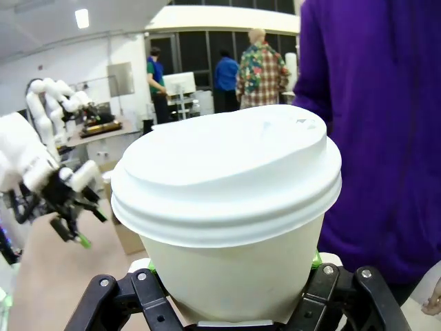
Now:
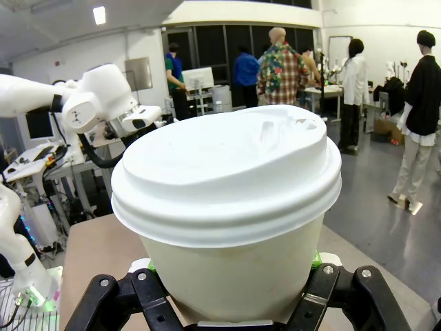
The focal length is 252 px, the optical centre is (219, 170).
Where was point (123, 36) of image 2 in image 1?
[106, 40]
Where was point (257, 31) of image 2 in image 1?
[240, 37]
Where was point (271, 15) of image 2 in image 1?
[254, 21]
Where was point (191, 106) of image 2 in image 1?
[174, 112]
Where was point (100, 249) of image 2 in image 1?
[58, 241]
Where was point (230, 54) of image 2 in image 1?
[213, 60]
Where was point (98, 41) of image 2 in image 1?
[81, 45]
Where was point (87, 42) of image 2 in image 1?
[71, 46]
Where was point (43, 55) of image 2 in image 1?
[26, 59]
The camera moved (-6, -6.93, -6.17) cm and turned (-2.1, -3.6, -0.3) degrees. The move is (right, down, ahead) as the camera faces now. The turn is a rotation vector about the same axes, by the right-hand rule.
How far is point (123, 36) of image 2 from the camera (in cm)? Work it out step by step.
Match in image 1: (106, 40)
Lens distortion: too large to triangulate
Depth ≈ 524.5 cm
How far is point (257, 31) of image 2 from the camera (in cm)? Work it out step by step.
Match in image 1: (240, 37)
Lens distortion: too large to triangulate
Depth ≈ 625.6 cm
